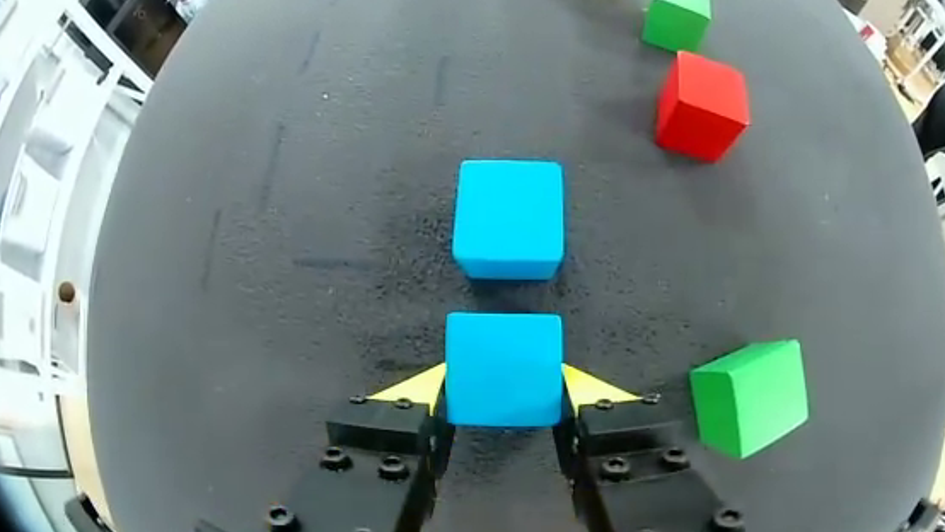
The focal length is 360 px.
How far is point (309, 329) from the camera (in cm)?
12.1
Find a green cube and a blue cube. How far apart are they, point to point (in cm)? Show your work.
Green cube: at (678, 16), depth: about 13.4 cm
Blue cube: at (504, 357), depth: about 8.8 cm
Gap in the image plane: about 15.9 cm
Depth gap = 13.4 - 8.8 = 4.6 cm
Distance = sqrt(gap in the image plane^2 + depth gap^2) = sqrt(15.9^2 + 4.6^2) = 16.6 cm
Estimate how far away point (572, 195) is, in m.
0.133
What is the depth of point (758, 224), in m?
0.125
